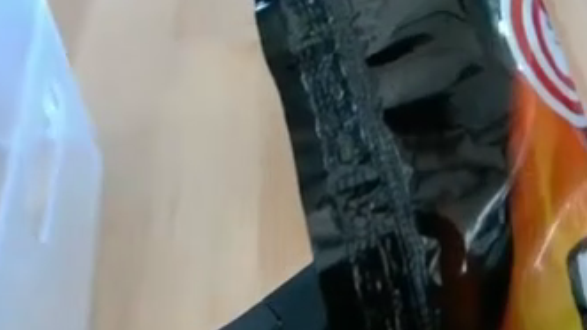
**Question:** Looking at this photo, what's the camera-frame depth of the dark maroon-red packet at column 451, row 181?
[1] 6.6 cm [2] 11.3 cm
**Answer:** [1]

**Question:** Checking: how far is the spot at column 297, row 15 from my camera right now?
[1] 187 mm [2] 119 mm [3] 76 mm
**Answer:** [3]

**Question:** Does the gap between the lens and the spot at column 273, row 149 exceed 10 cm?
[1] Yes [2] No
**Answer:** [1]

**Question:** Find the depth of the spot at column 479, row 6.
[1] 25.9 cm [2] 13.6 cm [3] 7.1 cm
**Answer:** [3]

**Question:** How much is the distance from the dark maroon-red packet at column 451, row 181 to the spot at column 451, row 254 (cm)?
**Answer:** 0.9 cm

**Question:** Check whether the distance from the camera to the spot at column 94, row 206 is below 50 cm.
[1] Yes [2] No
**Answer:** [1]

